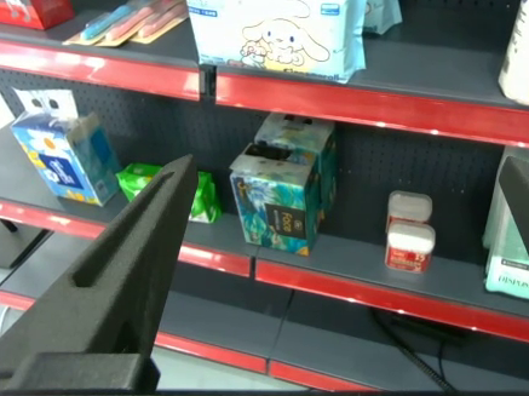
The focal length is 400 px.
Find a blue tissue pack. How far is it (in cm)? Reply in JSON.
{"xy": [276, 19], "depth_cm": 44.0}
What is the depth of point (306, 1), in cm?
42.2
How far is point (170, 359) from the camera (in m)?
1.09
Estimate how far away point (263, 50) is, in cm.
46.7
